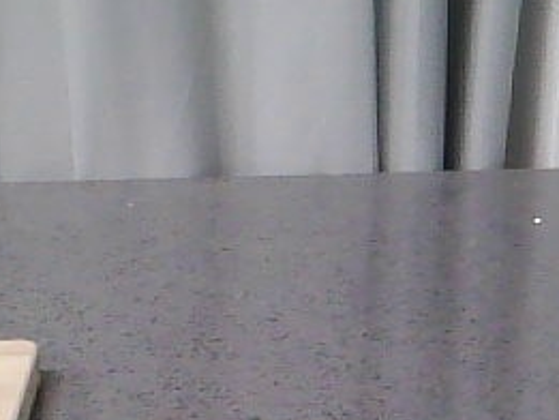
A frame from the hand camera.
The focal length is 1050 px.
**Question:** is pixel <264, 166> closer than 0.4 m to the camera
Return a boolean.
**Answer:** false

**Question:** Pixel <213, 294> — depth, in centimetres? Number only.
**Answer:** 58.2

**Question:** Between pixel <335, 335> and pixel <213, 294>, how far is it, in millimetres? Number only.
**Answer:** 85

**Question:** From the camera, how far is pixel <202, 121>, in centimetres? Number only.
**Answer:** 80.0

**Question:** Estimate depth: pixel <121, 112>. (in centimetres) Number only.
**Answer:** 78.5

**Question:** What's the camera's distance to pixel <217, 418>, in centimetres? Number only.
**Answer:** 44.9

